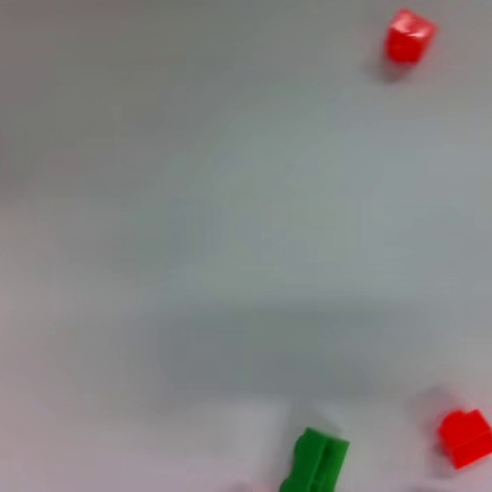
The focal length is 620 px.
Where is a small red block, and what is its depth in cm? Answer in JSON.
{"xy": [466, 438], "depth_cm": 21.1}
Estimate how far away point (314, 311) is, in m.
0.237
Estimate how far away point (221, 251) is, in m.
0.245
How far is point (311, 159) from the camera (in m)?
0.249
